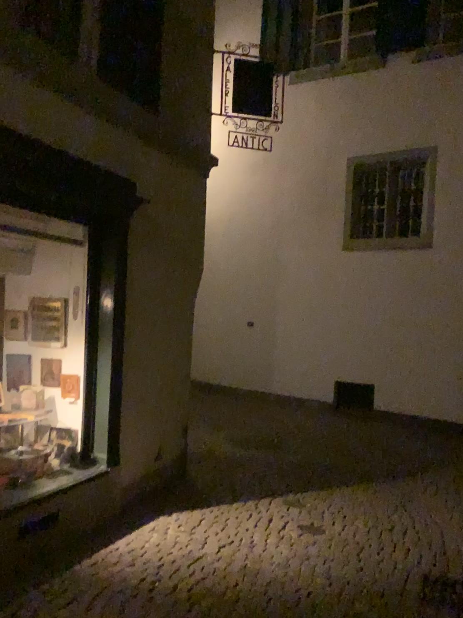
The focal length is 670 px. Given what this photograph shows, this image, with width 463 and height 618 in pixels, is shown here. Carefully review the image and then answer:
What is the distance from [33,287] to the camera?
15.9 feet

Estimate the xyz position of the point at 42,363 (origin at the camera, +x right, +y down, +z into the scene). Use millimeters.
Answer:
(-1372, 393, 4844)

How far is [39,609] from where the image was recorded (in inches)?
130

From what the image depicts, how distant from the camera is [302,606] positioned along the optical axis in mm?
3563

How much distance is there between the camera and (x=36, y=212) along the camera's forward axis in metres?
4.18

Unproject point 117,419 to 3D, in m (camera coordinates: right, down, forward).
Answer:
(-0.85, 0.82, 4.94)

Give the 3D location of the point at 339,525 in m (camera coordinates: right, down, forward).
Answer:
(0.80, 1.60, 4.87)

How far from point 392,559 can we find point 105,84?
3.75 metres

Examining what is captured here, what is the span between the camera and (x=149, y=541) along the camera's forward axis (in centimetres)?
431

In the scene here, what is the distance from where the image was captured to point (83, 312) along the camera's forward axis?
15.6 feet

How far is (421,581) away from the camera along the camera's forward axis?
4.04m

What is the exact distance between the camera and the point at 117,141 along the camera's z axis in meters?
4.82

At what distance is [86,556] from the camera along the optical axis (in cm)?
404
